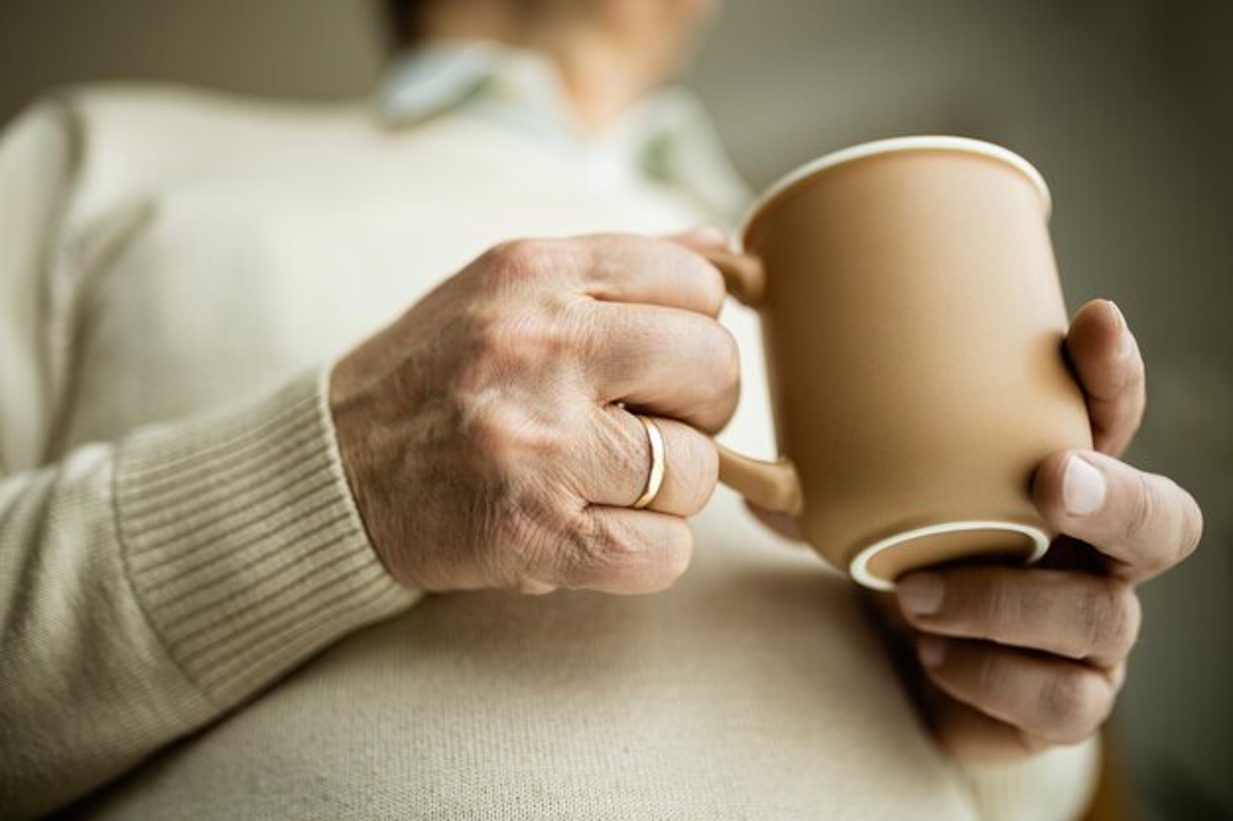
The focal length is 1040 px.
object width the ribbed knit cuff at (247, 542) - 7.1 cm
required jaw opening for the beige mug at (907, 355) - 7.0 cm
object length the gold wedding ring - 2.1 cm
